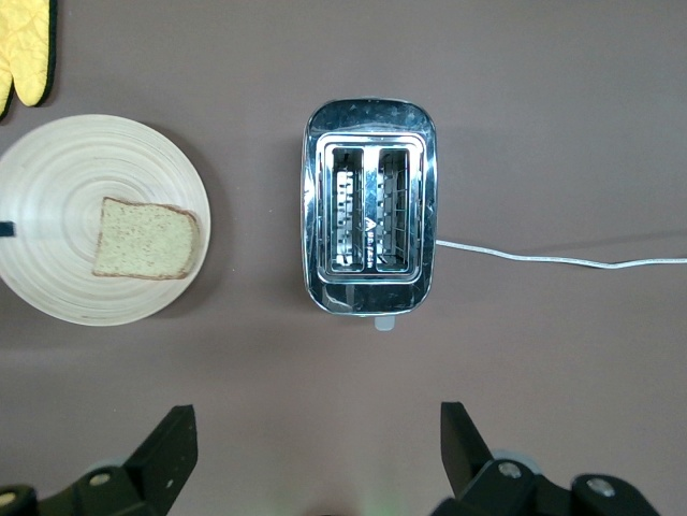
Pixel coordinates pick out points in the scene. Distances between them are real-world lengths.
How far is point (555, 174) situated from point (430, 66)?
25.8 centimetres

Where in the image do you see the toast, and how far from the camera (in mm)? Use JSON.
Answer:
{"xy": [144, 238], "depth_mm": 630}

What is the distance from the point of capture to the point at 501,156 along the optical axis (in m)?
0.645

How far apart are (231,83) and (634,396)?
2.736 feet

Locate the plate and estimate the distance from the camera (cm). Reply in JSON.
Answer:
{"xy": [63, 183], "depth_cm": 61.0}

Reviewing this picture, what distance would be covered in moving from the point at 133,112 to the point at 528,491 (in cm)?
70.0

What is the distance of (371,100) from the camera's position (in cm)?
46.3

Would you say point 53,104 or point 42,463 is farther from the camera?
point 42,463

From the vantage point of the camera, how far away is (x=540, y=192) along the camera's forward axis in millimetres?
653

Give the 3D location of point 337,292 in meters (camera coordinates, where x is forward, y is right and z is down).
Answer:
(0.479, -0.010, 0.038)

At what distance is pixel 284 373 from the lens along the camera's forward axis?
680mm

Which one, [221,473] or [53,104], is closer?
[53,104]

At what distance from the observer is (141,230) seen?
24.80 inches

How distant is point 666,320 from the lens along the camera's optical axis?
68.5cm

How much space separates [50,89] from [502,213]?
2.349ft

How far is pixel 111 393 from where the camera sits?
0.676 meters

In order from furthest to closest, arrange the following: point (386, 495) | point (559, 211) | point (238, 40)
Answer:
point (386, 495), point (559, 211), point (238, 40)

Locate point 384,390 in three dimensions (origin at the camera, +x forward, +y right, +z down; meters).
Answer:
(0.688, 0.064, 0.217)

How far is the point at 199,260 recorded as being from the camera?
62.1cm
